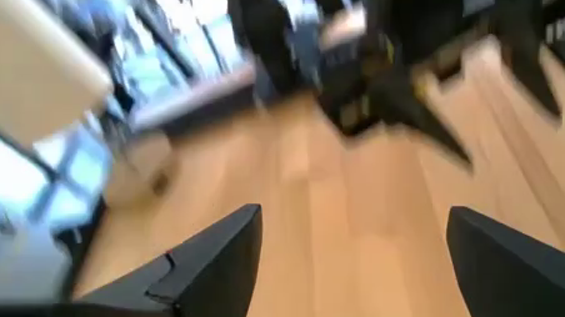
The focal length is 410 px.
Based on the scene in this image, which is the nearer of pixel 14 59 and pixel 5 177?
pixel 14 59

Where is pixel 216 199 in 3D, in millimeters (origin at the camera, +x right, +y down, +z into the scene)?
(-94, 59, 601)

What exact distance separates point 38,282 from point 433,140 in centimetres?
250.3

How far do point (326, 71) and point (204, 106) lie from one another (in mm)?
256

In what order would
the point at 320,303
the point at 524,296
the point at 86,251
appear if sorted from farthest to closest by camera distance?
1. the point at 86,251
2. the point at 320,303
3. the point at 524,296

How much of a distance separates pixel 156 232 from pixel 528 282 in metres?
0.603

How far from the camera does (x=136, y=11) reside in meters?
2.331

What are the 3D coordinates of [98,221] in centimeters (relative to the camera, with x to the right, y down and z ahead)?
(-30.5, 10.5, 70.1)

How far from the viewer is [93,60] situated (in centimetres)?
59.1

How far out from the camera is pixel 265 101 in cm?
68.7

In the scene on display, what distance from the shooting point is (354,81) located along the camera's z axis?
0.273 metres

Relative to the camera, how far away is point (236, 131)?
27.25 inches

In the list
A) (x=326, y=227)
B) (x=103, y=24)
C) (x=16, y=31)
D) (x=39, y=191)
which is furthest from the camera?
(x=39, y=191)

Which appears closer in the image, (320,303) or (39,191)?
(320,303)

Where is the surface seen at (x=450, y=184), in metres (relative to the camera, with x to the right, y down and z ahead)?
(0.182, 0.028, 0.423)

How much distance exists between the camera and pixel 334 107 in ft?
0.913

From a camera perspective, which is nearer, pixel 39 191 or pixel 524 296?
pixel 524 296

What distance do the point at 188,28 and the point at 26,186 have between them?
1760 mm

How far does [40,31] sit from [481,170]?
55.2 centimetres

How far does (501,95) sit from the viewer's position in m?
0.463

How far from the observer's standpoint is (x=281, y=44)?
62.9 centimetres

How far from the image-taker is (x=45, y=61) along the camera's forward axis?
1.755 feet

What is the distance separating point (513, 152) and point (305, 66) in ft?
1.161
